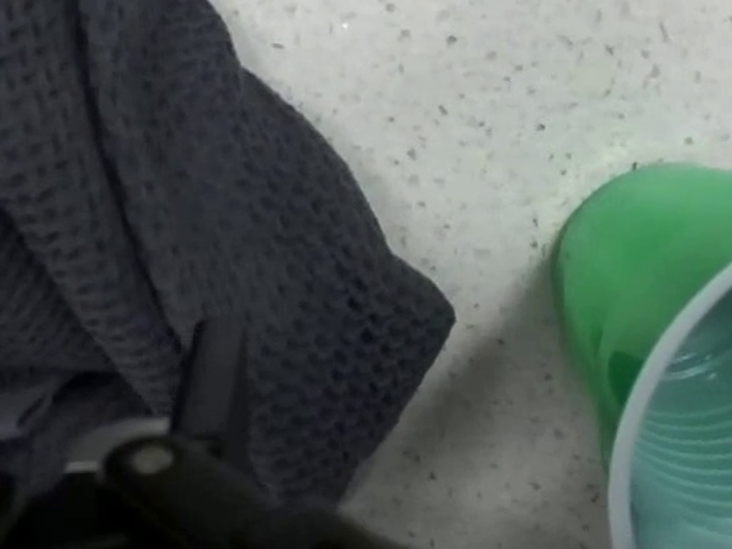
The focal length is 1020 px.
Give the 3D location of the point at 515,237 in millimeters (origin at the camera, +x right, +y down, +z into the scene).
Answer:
(39, -10, 269)

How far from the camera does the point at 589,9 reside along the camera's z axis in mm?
253

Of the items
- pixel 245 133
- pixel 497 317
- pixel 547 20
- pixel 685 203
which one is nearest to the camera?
pixel 685 203

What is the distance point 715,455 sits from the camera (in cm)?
24.1

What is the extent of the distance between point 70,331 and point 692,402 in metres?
0.15

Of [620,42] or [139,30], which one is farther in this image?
[620,42]

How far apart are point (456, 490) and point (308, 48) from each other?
0.421 feet

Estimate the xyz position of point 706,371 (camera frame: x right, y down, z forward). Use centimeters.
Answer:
(8.9, 2.5, 27.1)

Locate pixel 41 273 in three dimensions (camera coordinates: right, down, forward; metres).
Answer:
(-0.066, 0.000, 0.206)

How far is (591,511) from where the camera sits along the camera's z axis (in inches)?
11.50

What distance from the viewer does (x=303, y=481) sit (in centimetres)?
22.8

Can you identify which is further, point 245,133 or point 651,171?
point 651,171

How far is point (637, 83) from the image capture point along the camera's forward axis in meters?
0.26

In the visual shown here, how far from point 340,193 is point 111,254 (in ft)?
0.20

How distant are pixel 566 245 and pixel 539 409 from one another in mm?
51

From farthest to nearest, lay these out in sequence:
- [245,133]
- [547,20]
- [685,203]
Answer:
[547,20], [245,133], [685,203]

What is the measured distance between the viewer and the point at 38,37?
0.18 metres

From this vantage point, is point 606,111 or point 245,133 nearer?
point 245,133

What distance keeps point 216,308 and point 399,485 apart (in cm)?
10.1

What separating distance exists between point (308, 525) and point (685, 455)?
0.17 m

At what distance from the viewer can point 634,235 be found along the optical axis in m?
0.21

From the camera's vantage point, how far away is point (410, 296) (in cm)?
24.2

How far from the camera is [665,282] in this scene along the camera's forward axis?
17.0 cm
